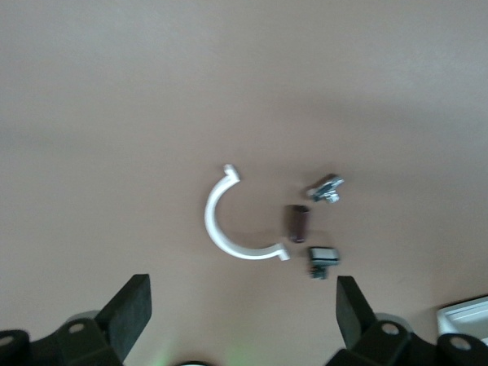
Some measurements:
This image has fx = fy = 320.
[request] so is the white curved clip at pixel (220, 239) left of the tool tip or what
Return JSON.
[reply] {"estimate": true}
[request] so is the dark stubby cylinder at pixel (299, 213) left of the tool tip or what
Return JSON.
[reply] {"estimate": false}
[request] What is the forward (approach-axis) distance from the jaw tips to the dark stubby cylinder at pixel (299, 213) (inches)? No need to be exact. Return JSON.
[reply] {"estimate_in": 14}
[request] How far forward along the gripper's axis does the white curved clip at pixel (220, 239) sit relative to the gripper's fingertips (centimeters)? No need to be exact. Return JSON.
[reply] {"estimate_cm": 38}
